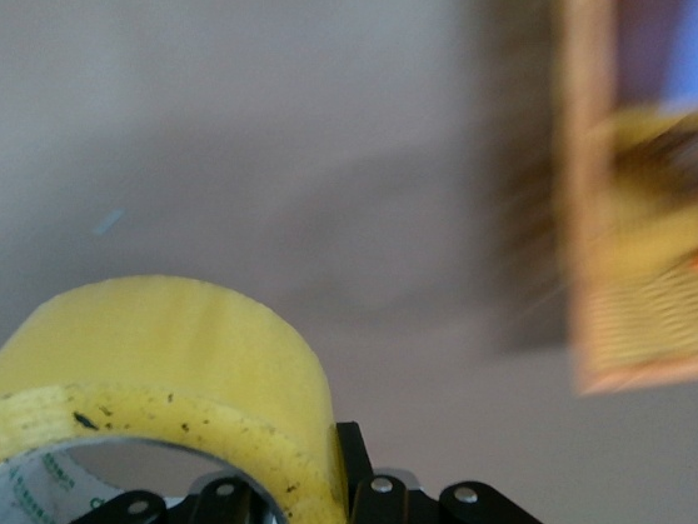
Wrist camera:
[request] Estimate depth: point (x=564, y=99). (in mm) Just the number.
[reply] 278
[request] please estimate depth for the tape near (x=150, y=394)
(in mm) Just the number.
[reply] 95
[request] Guess how far point (x=429, y=349) is from the lens. (in mm) Just the number.
[reply] 335
[request] Give the depth of point (x=224, y=394) relative to the camera. (in mm) Just the number.
[reply] 101
[request] If I'm looking through this camera, how far away is point (x=93, y=342) (mm)? Just the number.
[reply] 105
